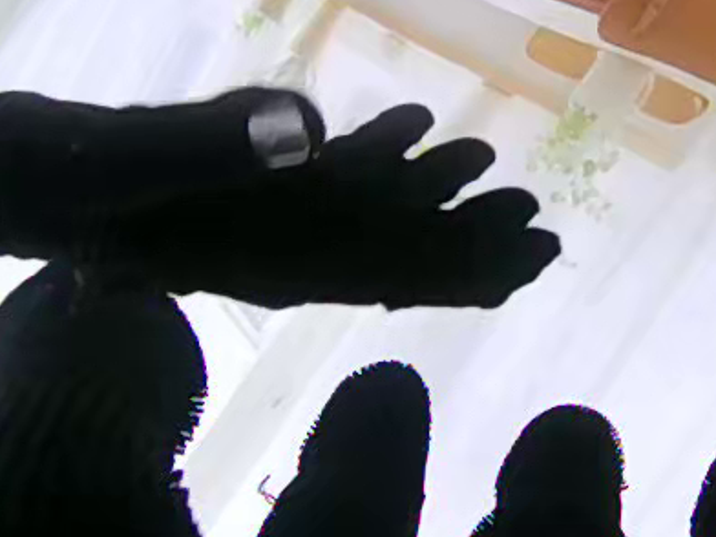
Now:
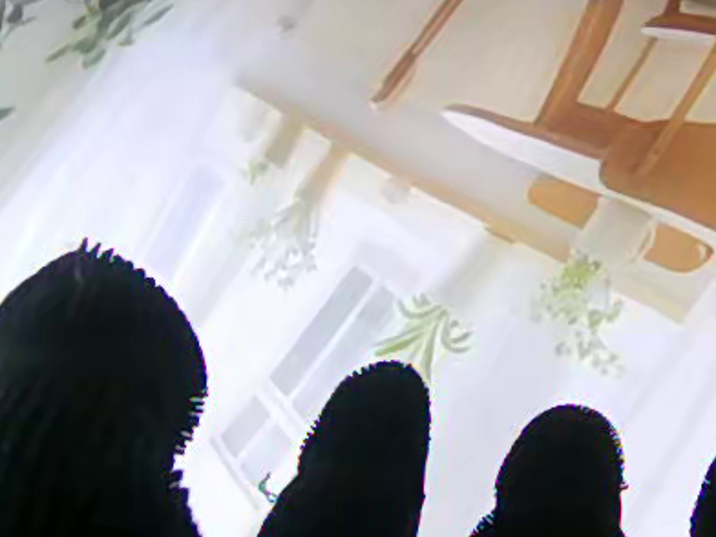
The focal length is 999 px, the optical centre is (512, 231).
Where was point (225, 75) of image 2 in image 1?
out of view
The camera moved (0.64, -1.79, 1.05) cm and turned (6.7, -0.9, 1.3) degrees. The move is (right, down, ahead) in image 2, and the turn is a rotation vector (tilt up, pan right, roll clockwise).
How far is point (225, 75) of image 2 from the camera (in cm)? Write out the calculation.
Match in image 1: out of view, so can't triangulate
Depth by eye ≈ 85.0 cm
